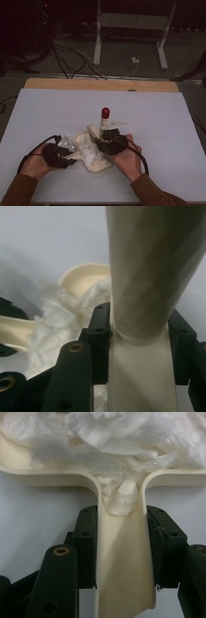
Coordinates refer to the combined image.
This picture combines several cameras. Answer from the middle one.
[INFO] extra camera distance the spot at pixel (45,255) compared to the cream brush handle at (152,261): 20.5 cm
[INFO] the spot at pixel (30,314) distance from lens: 20.9 cm
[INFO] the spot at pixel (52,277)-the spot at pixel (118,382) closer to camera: the spot at pixel (118,382)
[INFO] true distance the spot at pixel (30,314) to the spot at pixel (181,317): 16.9 cm
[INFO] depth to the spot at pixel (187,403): 13.9 cm
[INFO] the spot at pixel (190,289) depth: 19.3 cm
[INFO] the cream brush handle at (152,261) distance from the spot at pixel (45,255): 23.0 cm
